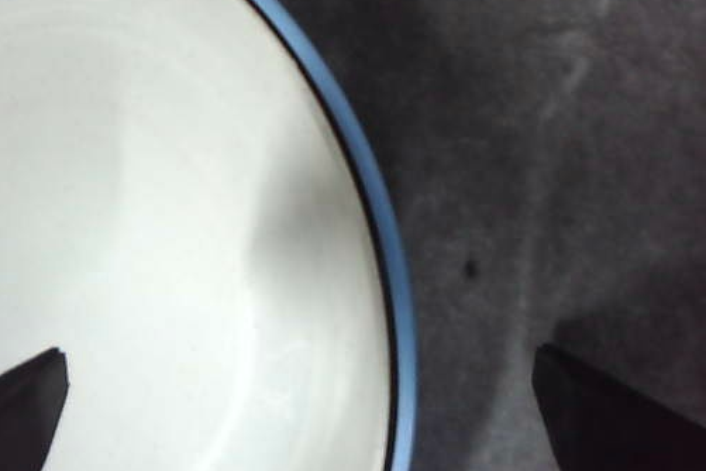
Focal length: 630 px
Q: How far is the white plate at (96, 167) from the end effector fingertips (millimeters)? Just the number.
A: 85
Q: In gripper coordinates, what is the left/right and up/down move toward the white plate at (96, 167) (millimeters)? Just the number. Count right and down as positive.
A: (-56, -22)
